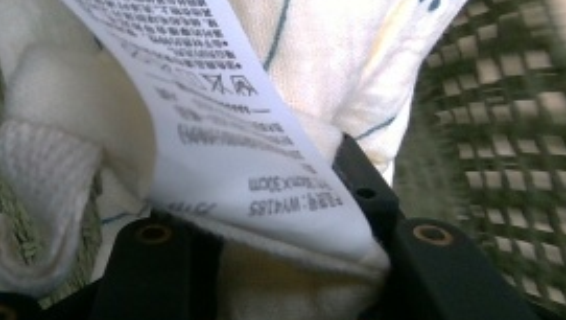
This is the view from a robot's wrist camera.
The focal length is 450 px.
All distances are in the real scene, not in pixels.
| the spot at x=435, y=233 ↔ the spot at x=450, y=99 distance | 0.132 metres. |
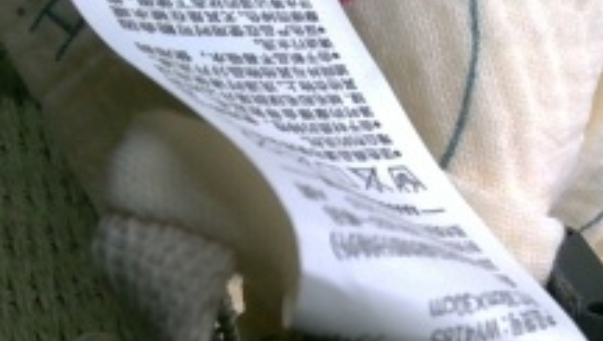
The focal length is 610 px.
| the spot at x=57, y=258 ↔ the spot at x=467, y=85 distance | 0.257 metres. |
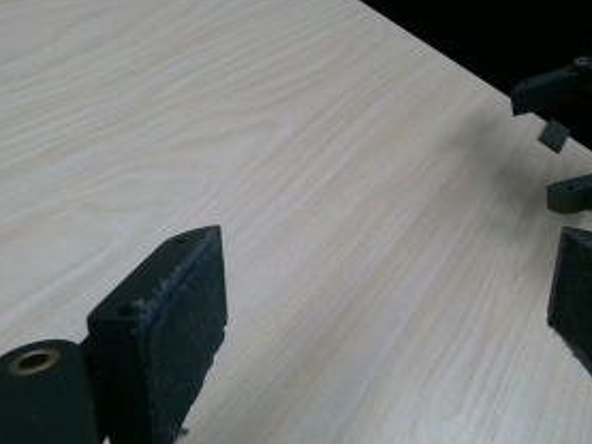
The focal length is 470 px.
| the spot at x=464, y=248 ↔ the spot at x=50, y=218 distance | 0.211 metres. |
